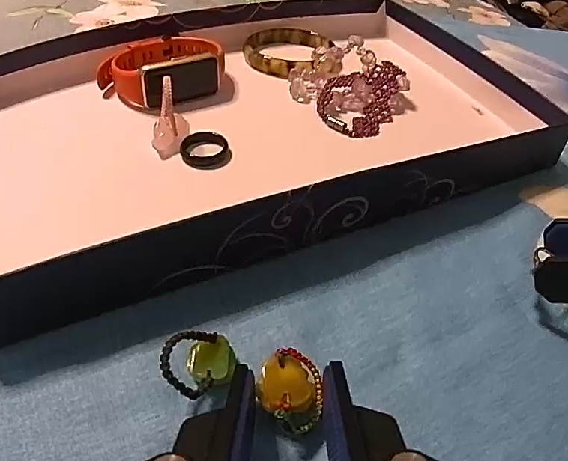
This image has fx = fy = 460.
Of the dark blue tray located at column 207, row 245 and the yellow pendant located at column 285, row 393, the lower depth value goes to the yellow pendant.
The range from the camera to pixel column 175, row 410 is 12.5 cm.
Of the green pendant located at column 210, row 361 and pixel column 234, row 52, the one sitting further away is pixel column 234, row 52.
The straight-line distance between the yellow pendant located at column 285, row 393 and the green pendant located at column 210, row 361 is 2.5 cm.
From the lens, pixel column 6, row 156 is about 20.2 cm away.
